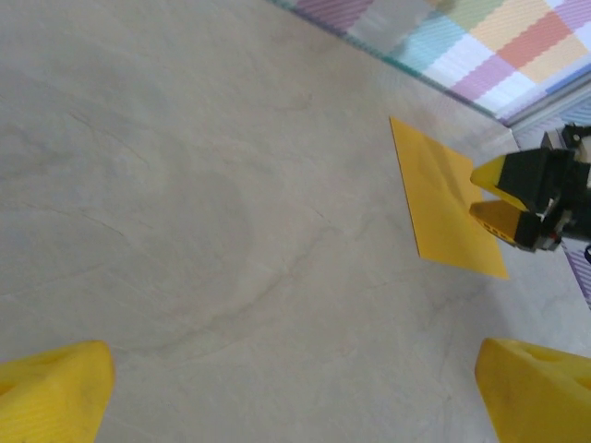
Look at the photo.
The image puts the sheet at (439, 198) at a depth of 45.3 centimeters.
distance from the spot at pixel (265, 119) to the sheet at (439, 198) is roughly 25.4 centimeters
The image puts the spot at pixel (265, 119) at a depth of 32.1 centimeters.
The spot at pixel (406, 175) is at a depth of 42.7 centimeters.
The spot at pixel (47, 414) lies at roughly 7.0 centimeters from the camera.
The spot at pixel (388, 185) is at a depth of 39.5 centimeters.
